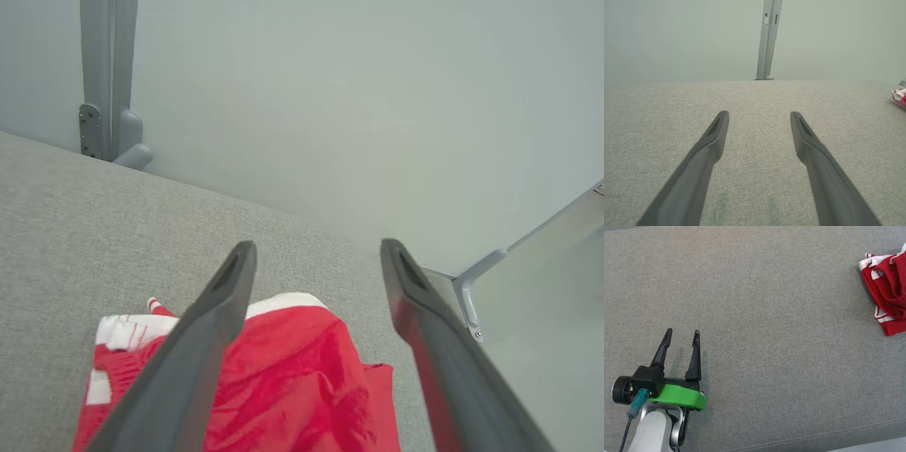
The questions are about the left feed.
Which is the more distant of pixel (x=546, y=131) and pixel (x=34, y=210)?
Pixel (x=546, y=131)
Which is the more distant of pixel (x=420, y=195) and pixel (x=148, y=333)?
Pixel (x=420, y=195)
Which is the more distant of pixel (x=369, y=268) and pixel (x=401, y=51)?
Pixel (x=401, y=51)
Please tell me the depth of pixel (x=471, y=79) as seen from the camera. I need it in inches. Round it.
22 in
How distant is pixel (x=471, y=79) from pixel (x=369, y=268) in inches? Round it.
16 in
